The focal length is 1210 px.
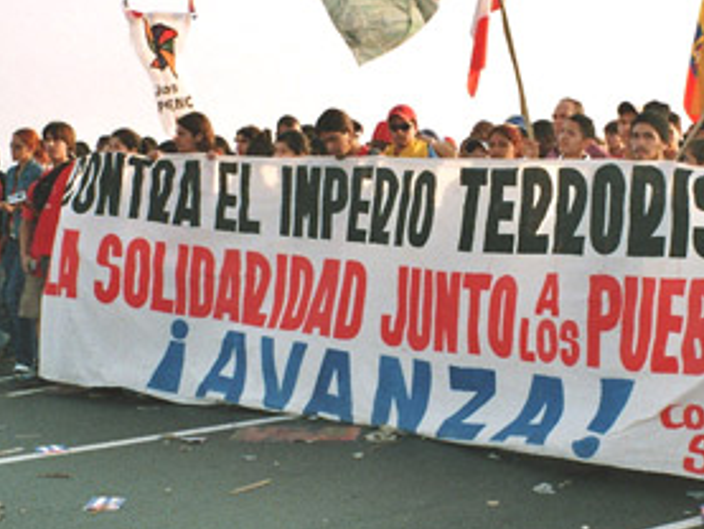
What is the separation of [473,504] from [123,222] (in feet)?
16.9

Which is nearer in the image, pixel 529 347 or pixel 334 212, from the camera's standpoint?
pixel 529 347

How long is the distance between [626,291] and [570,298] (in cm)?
42

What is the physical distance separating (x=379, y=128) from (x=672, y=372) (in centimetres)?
682

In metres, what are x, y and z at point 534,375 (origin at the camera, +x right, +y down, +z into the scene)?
(1.20, 0.73, 7.87)

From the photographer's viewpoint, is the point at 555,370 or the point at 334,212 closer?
the point at 555,370

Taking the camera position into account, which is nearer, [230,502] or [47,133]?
[230,502]

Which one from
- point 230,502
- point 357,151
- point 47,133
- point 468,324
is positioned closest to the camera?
point 230,502

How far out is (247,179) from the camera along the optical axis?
10.0 meters

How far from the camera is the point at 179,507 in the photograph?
22.8 ft

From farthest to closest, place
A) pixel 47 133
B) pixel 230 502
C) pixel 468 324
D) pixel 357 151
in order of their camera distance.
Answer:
pixel 47 133 → pixel 357 151 → pixel 468 324 → pixel 230 502

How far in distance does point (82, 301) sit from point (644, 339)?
5538 mm

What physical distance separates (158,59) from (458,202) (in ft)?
16.2

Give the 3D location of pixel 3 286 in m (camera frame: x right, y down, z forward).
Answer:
(-3.75, 0.22, 13.67)

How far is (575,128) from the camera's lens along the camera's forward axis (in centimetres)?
924

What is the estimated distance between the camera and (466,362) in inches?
326

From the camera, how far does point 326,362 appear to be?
9147mm

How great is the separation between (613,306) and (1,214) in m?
7.40

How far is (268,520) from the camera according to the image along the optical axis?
6625mm

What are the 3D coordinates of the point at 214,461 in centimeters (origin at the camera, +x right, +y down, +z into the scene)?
(-88, 128, 810)

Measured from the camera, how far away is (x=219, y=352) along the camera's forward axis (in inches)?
391

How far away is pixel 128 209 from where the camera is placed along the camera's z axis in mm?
10861

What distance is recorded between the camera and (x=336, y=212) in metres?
9.35
